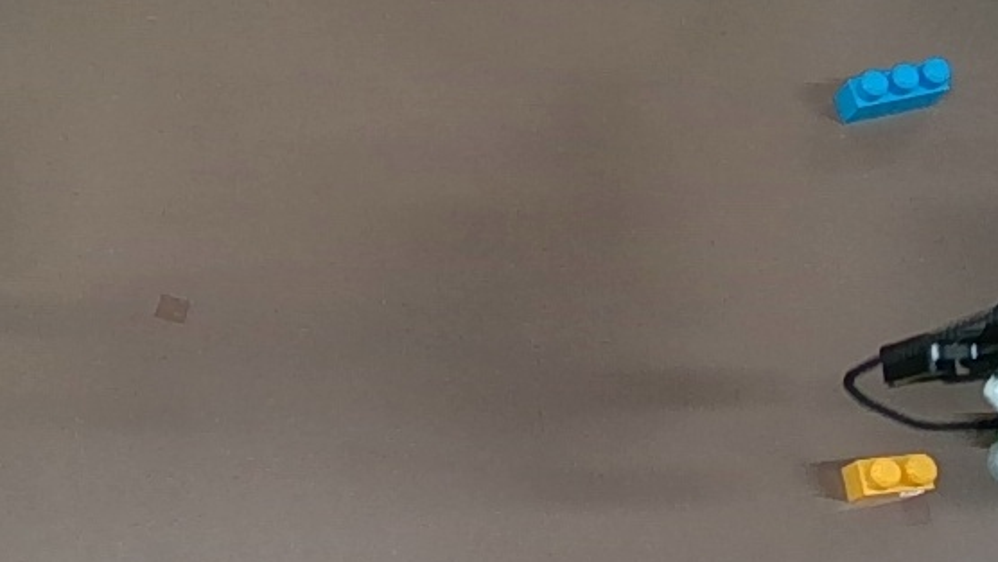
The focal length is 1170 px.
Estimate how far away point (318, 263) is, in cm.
112.6
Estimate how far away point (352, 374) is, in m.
1.092
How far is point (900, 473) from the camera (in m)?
1.005
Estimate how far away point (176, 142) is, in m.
1.169
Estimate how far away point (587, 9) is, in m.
1.215
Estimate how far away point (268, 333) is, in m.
1.103
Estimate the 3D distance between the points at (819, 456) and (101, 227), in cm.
70.4
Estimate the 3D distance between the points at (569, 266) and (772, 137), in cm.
25.0
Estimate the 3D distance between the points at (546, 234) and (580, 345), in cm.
11.5
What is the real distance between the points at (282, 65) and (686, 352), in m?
0.489
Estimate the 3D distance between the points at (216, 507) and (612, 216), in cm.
47.0
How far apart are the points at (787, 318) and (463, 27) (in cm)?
43.1
